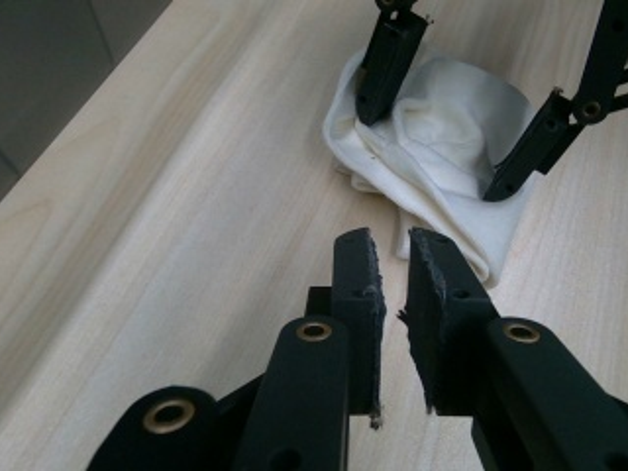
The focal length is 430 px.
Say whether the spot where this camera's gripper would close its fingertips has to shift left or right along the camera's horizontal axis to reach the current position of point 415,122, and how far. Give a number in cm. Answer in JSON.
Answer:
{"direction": "right", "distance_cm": 2.0}

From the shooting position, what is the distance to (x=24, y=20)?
0.14 metres

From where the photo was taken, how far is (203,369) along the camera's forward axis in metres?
0.14

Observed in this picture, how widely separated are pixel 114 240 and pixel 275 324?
65 millimetres

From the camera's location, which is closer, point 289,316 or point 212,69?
point 289,316

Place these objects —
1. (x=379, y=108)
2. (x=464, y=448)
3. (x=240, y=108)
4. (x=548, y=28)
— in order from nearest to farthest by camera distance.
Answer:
(x=464, y=448), (x=379, y=108), (x=240, y=108), (x=548, y=28)

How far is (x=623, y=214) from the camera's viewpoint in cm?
17.6

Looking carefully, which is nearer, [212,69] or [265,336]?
[265,336]

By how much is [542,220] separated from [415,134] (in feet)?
0.22

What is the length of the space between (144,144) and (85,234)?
0.137 feet

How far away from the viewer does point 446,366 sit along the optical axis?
0.235ft

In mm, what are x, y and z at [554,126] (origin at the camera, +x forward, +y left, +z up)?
(130, -77, 35)

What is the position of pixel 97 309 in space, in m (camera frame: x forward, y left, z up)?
(0.148, 0.071, -0.024)

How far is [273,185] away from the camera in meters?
0.17

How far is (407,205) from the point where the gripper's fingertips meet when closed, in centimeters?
3.9

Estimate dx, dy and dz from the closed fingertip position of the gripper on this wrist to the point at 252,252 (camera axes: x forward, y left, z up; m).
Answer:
(0.047, 0.042, 0.002)

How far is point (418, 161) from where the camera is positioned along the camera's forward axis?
15.5 cm

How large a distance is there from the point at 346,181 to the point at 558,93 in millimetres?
82

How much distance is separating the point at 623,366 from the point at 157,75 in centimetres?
22.1

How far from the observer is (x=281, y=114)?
0.19m

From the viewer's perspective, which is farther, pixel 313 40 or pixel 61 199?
pixel 313 40

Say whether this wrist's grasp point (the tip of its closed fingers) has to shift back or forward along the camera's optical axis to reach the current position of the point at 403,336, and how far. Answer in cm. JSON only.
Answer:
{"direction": "forward", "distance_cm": 3.6}

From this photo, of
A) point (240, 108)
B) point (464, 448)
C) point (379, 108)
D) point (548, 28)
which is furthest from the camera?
point (548, 28)

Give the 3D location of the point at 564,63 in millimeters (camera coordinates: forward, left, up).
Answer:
(213, -132, 91)

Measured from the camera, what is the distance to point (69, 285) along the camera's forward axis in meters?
0.15

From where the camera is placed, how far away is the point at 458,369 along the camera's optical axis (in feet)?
0.23

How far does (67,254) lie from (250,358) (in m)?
0.07
